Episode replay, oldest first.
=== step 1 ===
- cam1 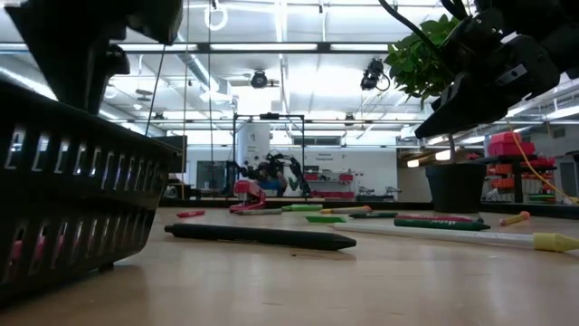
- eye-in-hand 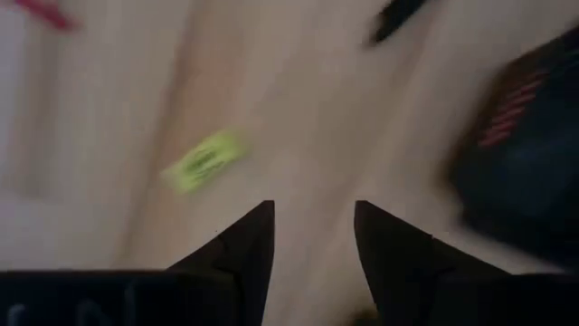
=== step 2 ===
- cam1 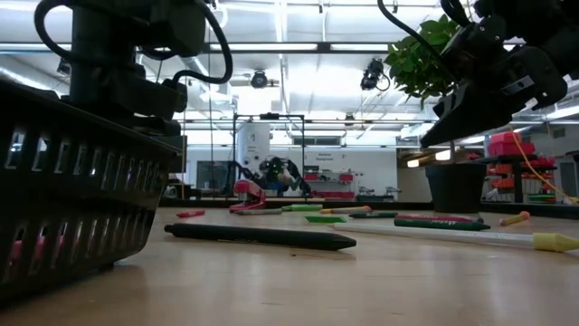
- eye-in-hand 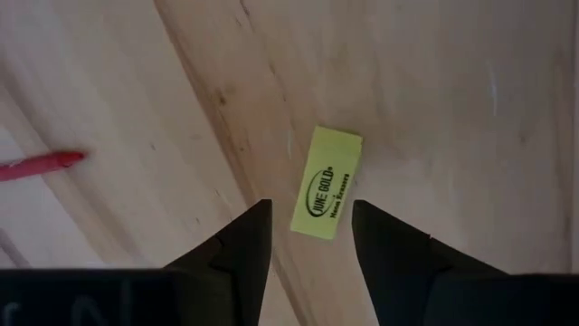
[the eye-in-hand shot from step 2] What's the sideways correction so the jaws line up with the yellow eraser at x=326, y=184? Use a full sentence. The lateral offset of the yellow eraser at x=326, y=184 from the gripper fingertips is 0.2 inches to the right.
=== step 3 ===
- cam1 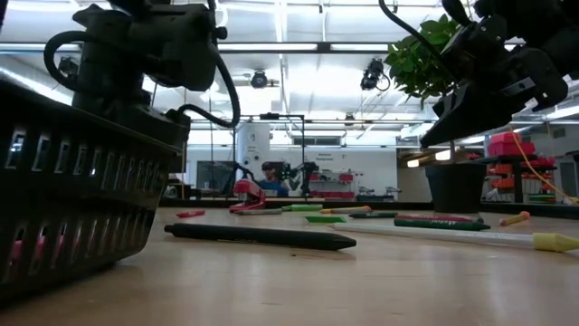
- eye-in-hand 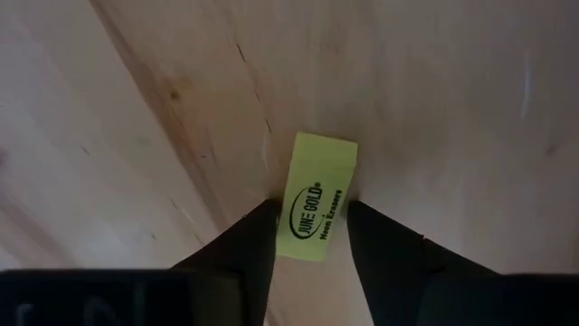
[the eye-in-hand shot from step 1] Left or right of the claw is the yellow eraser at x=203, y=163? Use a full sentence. With respect to the fingers, the yellow eraser at x=203, y=163 is located on the left.
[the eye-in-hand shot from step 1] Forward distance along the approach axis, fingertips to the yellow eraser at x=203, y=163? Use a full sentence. Along where the gripper points, the separation between its tips and the yellow eraser at x=203, y=163 is 3.5 inches.
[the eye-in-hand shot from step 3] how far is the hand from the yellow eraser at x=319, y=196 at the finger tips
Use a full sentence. The separation between the fingertips and the yellow eraser at x=319, y=196 measures 0.5 inches.
